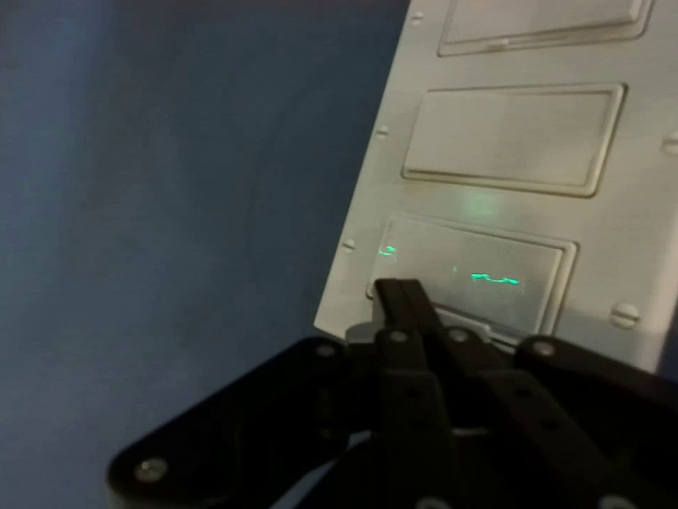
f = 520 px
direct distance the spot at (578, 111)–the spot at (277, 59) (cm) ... 16.2
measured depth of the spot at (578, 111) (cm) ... 15.6
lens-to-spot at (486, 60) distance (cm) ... 17.9
